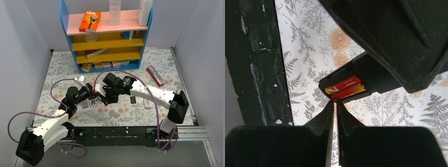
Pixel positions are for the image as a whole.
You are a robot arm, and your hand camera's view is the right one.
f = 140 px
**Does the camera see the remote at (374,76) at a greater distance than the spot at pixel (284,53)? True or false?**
False

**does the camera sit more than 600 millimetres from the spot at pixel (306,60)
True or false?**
False

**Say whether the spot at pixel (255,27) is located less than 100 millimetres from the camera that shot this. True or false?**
False

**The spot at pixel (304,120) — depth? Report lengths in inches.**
Estimated at 12.4 inches.

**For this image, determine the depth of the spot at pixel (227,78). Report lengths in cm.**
Around 29.4 centimetres.

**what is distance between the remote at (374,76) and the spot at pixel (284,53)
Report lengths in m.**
Best guess: 0.220 metres.

